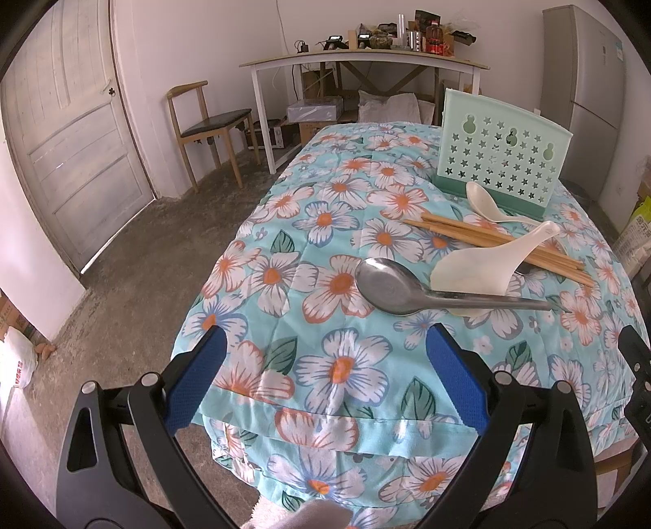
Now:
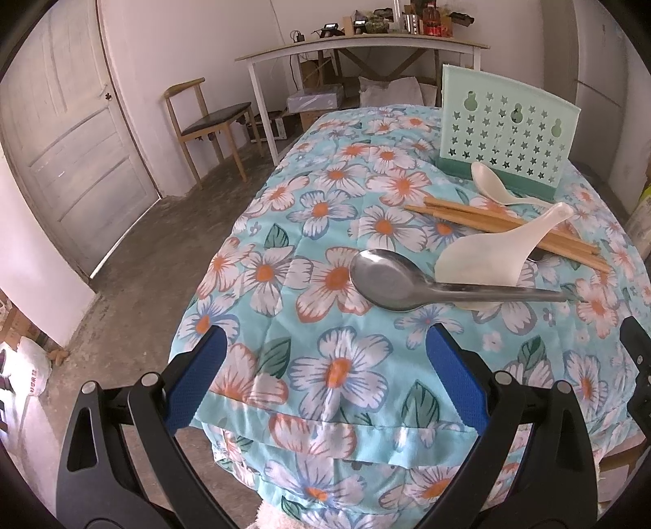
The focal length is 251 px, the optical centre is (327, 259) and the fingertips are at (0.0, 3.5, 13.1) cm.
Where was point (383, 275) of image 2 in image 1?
[385, 281]
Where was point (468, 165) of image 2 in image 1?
[463, 183]
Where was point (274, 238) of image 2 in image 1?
[280, 243]
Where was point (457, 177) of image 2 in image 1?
[452, 194]
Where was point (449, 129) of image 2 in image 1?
[447, 150]
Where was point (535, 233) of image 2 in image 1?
[523, 249]
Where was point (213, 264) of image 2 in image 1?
[219, 266]
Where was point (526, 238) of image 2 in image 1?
[515, 253]
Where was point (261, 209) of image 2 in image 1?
[267, 216]
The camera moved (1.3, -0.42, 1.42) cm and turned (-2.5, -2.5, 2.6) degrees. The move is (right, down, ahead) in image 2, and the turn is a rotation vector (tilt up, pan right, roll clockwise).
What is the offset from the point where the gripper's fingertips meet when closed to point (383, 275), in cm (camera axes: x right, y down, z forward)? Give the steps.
In image 1: (385, 281)
Lens distortion: small
With the camera's turn undone = (385, 281) rotated by (2.5, 2.5, -2.6) degrees = (397, 267)
Disparity in x = 397 - 383 = 14 px
Pixels from centre = 397 - 327 = 70 px
Depth = (focal length × move right - pixels from centre × move ahead) / disparity = (251 × 1.3 - 70 × 1.42) / 14 = (326.3 - 99.4) / 14 = 226.9 / 14 = 16.2 cm
Right of the camera = (x - centre x) × depth / focal length = (383 - 327) × 16.2 / 251 = 3.6 cm
Down from the camera = (y - centre y) × depth / focal length = (275 - 259) × 16.2 / 251 = 1.0 cm
From the fingertips = (right, down, depth) - fingertips = (3.6, 1.0, 16.2) - (0.0, 3.5, 13.1) = (3.6, -2.5, 3.1) cm
Between the fingers? no
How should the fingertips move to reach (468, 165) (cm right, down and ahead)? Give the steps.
In image 1: (463, 183)
Lens distortion: too large to triangulate
Depth by eye ≈ 25.8 cm
Right of the camera ≈ 17.5 cm
Down from the camera ≈ -11.6 cm
From the fingertips = (right, down, depth) - fingertips = (17.5, -11.6, 25.8) - (0.0, 3.5, 13.1) = (17.5, -15.1, 12.7) cm
Between the fingers? no
